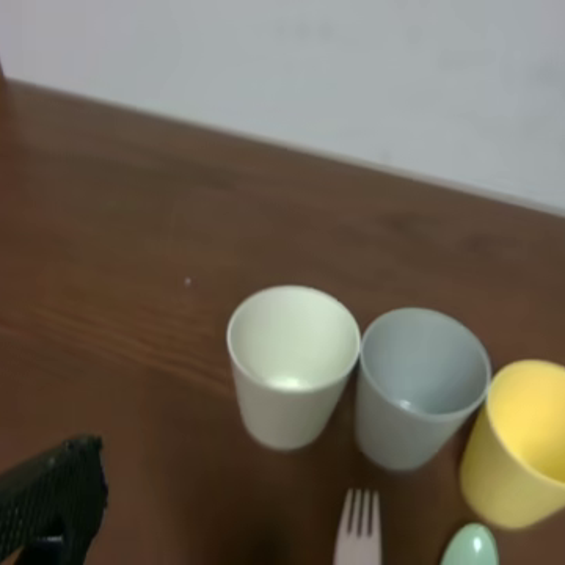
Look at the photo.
A hand reaching in from which edge of the photo is more likely to knock the yellow cup, left or right?
(a) left
(b) right
=> (b)
Cropping away the half of the image with the yellow cup, which half would be kept, left or right?
(a) right
(b) left
=> (b)
